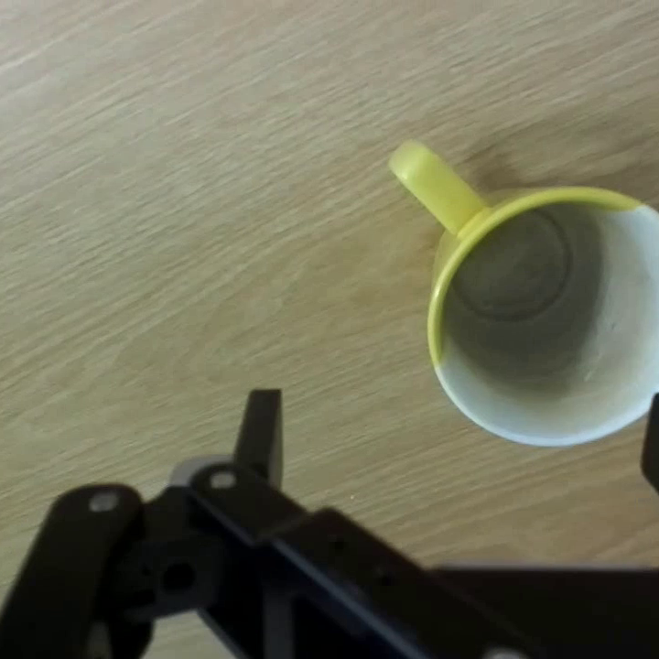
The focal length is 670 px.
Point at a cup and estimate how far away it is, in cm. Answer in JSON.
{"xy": [568, 291], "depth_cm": 32.5}
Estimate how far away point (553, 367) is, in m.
0.289
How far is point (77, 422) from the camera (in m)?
0.372
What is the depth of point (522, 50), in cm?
30.7
